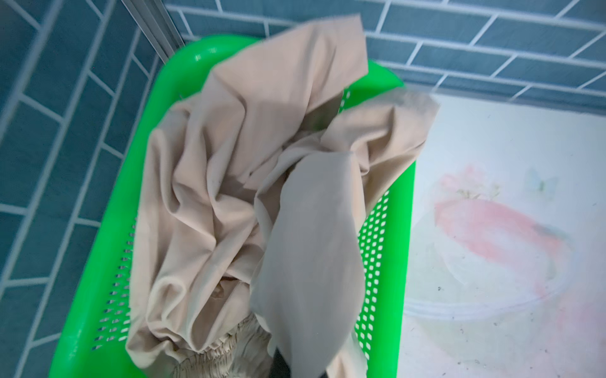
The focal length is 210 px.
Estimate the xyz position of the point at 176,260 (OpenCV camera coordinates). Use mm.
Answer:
(-111, 48, 199)

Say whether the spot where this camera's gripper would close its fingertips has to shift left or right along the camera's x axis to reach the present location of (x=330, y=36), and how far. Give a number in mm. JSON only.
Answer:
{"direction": "right", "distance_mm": 33}

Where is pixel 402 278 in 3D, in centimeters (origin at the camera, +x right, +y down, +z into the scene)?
(9.0, 5.8, 17.9)

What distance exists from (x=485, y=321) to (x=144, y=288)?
385 mm

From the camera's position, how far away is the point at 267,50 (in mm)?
198

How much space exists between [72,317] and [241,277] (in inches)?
5.27

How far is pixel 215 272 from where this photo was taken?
197 millimetres

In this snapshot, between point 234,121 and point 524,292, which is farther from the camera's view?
point 524,292

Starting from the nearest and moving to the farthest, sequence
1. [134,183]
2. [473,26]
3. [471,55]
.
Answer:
[134,183]
[473,26]
[471,55]

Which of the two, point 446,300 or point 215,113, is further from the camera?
point 446,300

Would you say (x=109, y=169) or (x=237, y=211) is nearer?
(x=237, y=211)

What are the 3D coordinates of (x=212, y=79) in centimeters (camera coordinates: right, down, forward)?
(-8.0, -11.4, 20.6)

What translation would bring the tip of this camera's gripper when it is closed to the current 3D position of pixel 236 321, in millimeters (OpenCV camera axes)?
(-54, 50, 104)

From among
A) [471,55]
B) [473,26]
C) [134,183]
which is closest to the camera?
[134,183]

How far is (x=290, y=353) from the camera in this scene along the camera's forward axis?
0.235ft

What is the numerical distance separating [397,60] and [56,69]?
1.343ft

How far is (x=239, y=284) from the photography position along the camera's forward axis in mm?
208

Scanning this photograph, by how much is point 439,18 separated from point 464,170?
18.2 centimetres

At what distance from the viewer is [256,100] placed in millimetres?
214

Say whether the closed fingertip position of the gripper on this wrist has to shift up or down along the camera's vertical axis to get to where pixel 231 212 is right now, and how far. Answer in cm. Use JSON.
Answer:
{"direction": "up", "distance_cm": 4.4}

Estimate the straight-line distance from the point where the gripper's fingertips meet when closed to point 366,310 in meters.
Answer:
0.119

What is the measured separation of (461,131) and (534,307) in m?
0.231

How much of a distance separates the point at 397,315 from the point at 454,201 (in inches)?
7.83

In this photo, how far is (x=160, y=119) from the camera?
21.6cm

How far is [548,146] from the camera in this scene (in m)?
0.307

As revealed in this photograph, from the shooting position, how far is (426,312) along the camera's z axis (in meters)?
0.262

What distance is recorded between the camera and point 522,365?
0.823 ft
